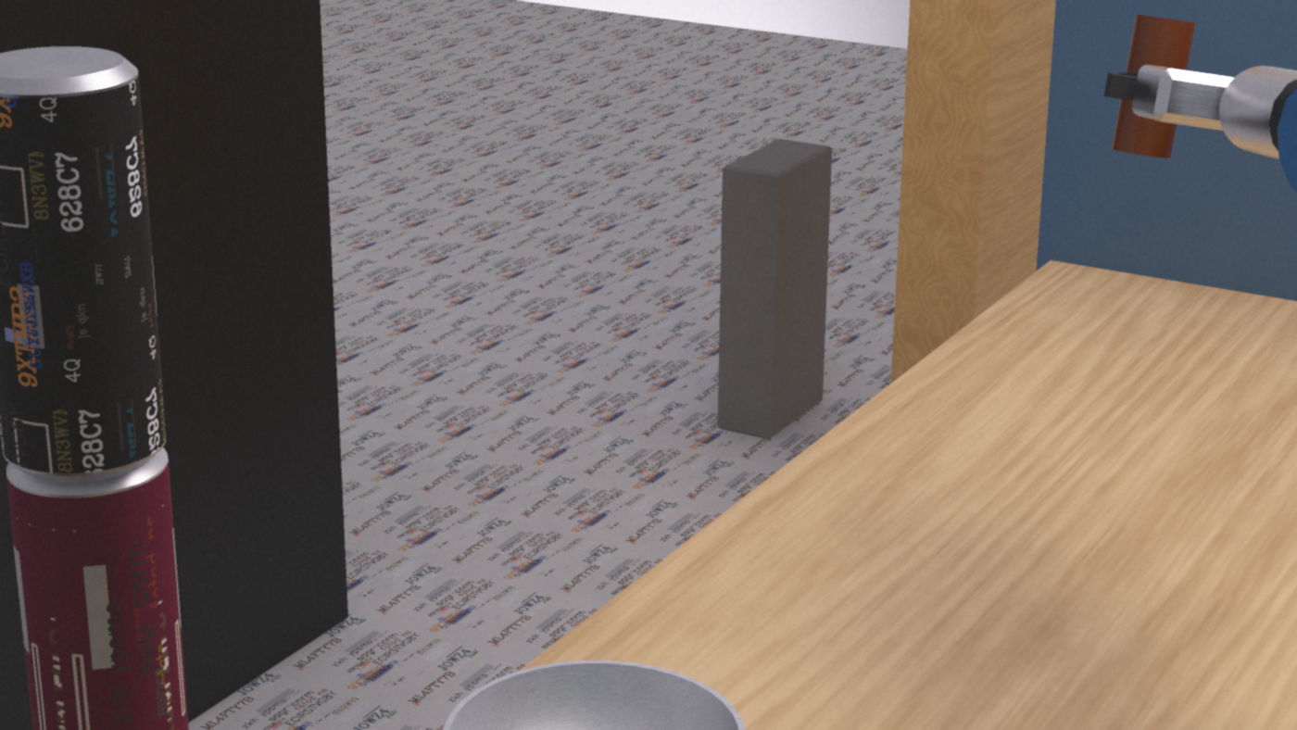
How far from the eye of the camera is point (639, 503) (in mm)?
3071

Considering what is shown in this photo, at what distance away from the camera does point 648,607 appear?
124.9cm

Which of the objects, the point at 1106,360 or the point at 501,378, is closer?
the point at 1106,360

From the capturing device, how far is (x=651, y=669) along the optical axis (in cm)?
108.4

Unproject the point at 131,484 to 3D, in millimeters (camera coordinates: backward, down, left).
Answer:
(-727, 40, 170)

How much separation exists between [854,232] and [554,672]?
323.1cm

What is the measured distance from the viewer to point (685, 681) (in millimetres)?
1075

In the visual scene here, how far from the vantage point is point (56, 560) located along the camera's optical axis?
728 millimetres

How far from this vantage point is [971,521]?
1.361m

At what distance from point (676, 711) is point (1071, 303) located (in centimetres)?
77.3

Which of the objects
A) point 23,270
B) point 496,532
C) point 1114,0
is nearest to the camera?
point 23,270

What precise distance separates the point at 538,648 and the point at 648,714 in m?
1.603

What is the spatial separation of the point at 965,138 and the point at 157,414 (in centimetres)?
170.8

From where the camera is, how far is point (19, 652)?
2229mm

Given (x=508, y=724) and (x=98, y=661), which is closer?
(x=98, y=661)

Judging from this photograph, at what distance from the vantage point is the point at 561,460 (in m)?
3.210

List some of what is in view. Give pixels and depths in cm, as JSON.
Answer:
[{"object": "can", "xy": [76, 269], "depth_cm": 69.0}]

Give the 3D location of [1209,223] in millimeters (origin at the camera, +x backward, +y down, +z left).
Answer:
(-1771, -113, -450)
